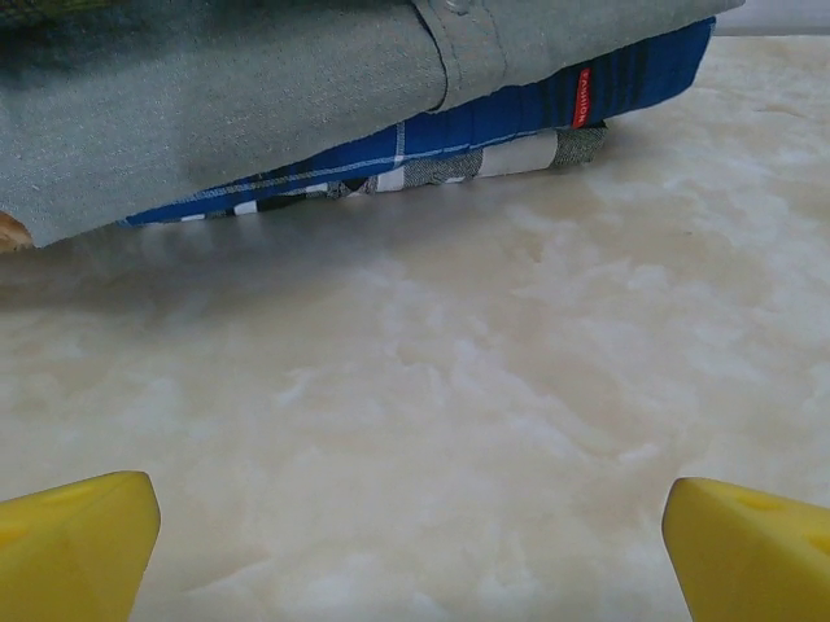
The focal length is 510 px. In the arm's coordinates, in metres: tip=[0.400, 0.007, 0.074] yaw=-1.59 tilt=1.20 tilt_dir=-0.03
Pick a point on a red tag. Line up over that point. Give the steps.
Red tag: at (582, 97)
Spot straight below the gripper: (402, 593)
Offset right in the image ≈ 0.077 m
Offset up in the image ≈ 0.189 m
Image right, in the arm's axes = (cos(yaw), sin(yaw)) = (cos(-1.59), sin(-1.59)) = (-0.019, -1.000)
Image up, in the arm's axes = (-sin(yaw), cos(yaw)) = (1.000, -0.019)
Move = offset right × image right + offset up × image up = 0.077 × (-0.019, -1.000) + 0.189 × (1.000, -0.019) = (0.188, -0.081) m
New position = tip + move = (0.400, 0.007) + (0.188, -0.081) = (0.588, -0.074) m
Distance to move = √(0.188² + (-0.081)²) = 0.205 m
Already lined up (within 0.02 m)? 0.205 ≥ 0.02, so no
